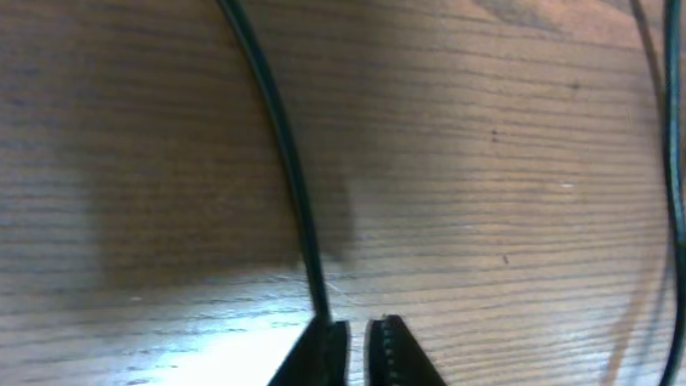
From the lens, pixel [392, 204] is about 12 cm away.
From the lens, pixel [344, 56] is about 11 cm away.
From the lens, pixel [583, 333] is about 16 cm away.
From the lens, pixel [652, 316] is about 17 cm away.
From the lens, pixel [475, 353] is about 14 cm away.
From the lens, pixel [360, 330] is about 12 cm away.
